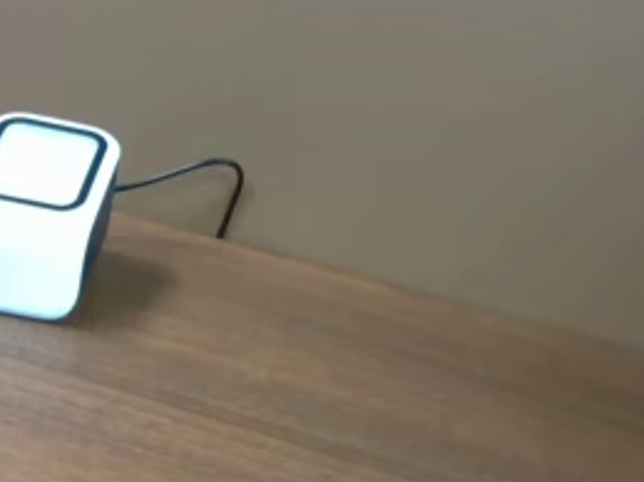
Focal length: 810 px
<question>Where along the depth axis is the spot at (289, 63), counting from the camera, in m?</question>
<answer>Looks like 0.578 m.</answer>
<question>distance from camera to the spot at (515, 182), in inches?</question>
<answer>23.1 in, roughly.</answer>
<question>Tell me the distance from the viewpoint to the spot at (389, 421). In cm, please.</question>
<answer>Roughly 45.6 cm.</answer>
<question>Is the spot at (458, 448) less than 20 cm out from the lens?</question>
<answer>no</answer>
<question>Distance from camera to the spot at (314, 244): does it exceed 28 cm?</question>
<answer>yes</answer>
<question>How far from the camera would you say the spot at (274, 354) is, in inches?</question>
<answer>Roughly 19.4 in from the viewpoint.</answer>
